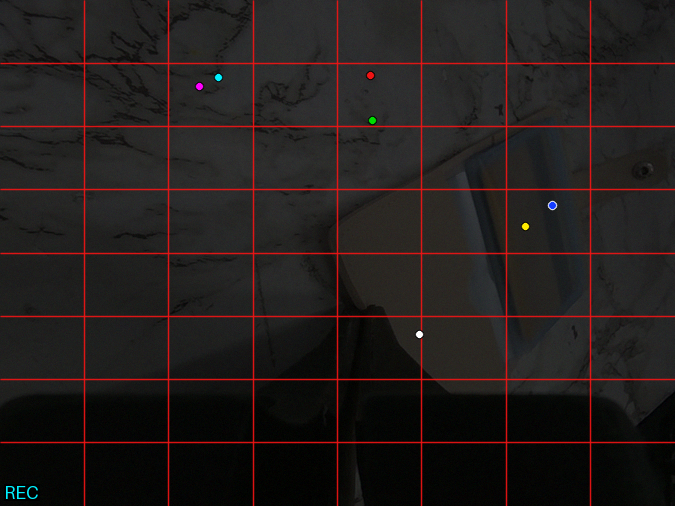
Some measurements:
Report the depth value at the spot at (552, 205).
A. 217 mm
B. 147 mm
A
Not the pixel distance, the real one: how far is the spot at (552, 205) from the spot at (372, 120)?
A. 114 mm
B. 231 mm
A
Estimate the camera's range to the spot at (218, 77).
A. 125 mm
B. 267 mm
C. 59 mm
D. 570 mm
A
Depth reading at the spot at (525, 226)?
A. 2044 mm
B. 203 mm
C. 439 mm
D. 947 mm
B
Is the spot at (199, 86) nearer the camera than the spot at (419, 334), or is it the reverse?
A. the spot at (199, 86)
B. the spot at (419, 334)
A
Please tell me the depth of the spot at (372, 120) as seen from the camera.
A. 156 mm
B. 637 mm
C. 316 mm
A
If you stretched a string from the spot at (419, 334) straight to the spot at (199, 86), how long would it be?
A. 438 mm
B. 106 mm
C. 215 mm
B
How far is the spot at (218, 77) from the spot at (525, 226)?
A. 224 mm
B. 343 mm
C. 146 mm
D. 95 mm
C
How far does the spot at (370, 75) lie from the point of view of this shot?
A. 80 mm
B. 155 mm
B
